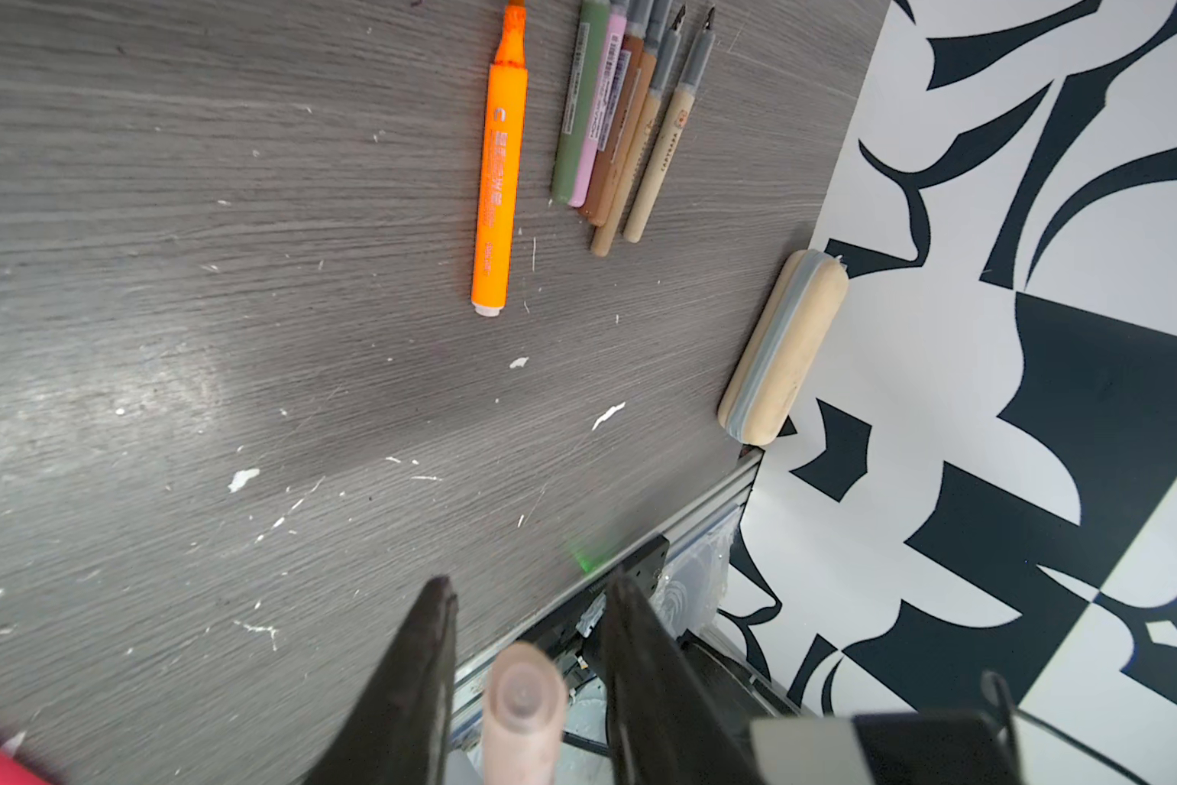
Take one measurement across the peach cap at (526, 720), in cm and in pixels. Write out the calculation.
Actual size ≈ 1.6 cm
Opposite edges: (482, 717), (565, 723)
Apparent size = √((565 − 482)² + (723 − 717)²) = 83 px
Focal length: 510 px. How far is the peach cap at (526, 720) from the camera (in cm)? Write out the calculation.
Depth = focal length × actual size / apparent size = 510 × 1.6 / 83 = 9.8 cm
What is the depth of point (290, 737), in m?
0.26
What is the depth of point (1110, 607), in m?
0.44
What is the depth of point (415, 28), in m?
0.18
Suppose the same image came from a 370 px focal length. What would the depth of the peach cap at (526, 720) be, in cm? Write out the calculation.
Depth = focal length × actual size / apparent size = 370 × 1.6 / 83 = 7.1 cm
